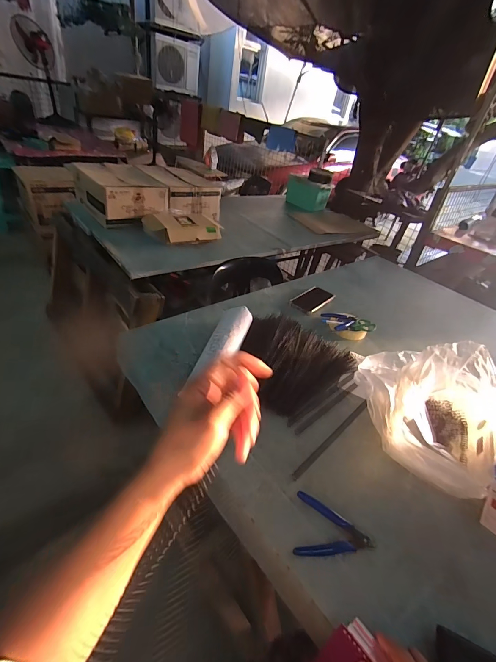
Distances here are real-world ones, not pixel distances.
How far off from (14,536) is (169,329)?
4.631 feet

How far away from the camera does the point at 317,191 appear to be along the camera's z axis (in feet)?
7.88

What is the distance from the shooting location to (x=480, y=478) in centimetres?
54.0

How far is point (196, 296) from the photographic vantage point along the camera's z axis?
6.738ft

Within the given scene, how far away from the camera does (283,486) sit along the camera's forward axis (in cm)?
51.1

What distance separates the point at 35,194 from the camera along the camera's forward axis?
2.13 metres

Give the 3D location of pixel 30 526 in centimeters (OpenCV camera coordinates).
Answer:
(-100.6, 90.2, 145.7)

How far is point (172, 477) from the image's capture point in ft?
0.83

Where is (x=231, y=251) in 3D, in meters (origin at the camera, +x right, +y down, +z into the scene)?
(-0.086, -0.407, 1.583)

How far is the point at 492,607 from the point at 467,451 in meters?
0.25

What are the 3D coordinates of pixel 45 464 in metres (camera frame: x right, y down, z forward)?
(-0.978, 0.644, 1.515)

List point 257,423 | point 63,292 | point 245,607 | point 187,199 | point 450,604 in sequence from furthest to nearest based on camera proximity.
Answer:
1. point 63,292
2. point 187,199
3. point 245,607
4. point 450,604
5. point 257,423

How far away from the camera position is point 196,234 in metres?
1.48

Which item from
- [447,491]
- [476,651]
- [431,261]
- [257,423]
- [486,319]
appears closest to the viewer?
[257,423]

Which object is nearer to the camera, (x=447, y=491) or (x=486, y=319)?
(x=447, y=491)

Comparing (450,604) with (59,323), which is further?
(59,323)

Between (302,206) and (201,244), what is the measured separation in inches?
53.58

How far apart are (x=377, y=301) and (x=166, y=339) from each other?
77.7 centimetres

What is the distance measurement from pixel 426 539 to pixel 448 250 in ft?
7.16

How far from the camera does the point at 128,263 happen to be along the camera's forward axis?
1.25 meters

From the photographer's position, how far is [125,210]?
4.944 feet

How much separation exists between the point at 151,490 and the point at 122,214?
1525 millimetres

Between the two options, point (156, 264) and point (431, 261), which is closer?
point (156, 264)
